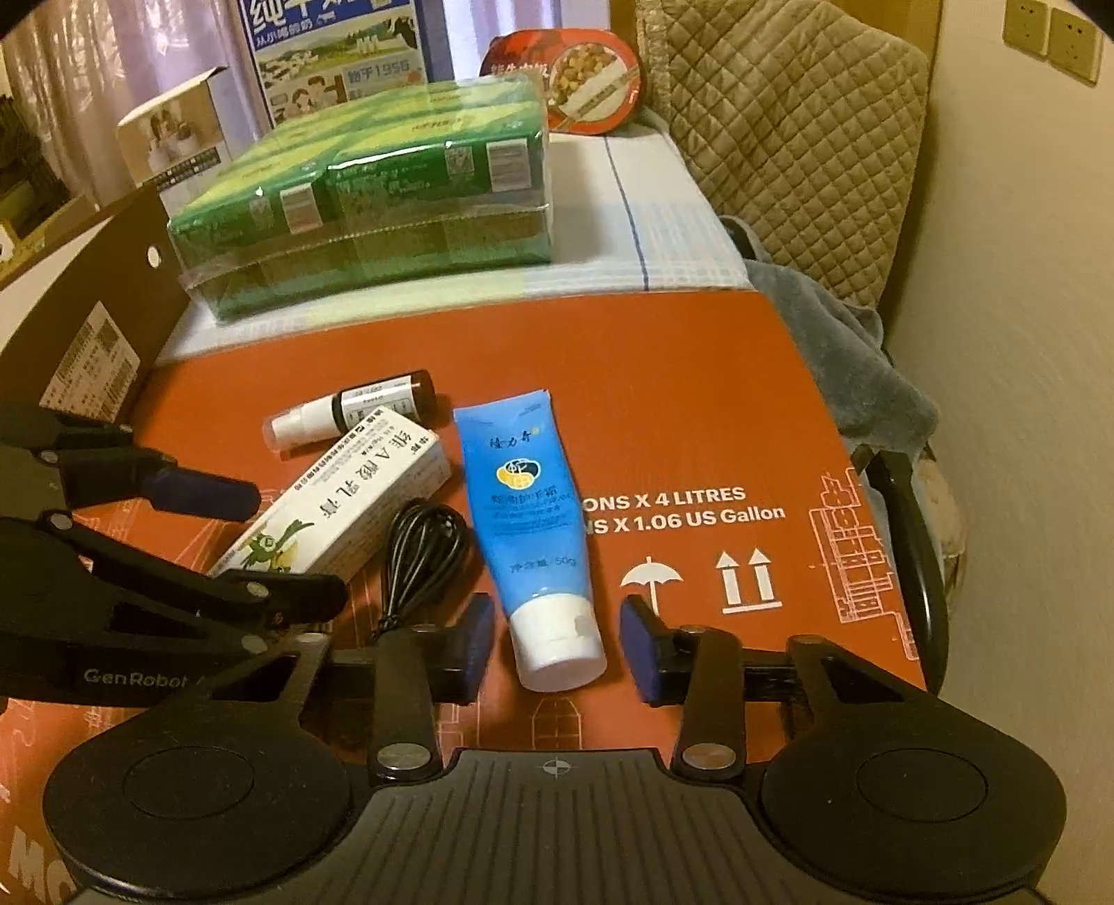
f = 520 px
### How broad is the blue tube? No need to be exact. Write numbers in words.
four centimetres

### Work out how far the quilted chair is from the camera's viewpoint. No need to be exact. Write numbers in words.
fifty centimetres

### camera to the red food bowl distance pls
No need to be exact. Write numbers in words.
forty-four centimetres

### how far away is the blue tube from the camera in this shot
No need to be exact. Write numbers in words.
twenty centimetres

